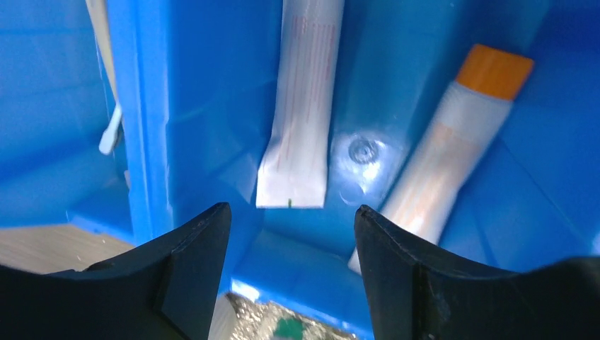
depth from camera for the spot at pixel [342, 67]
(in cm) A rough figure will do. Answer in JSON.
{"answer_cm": 18}
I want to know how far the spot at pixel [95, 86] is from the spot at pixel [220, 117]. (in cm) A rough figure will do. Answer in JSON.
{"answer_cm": 16}
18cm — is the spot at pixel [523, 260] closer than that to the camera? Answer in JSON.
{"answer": true}
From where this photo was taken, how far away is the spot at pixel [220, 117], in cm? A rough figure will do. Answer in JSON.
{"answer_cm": 14}
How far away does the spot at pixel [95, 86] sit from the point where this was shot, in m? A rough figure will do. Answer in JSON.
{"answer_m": 0.24}
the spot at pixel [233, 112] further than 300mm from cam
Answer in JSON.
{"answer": false}
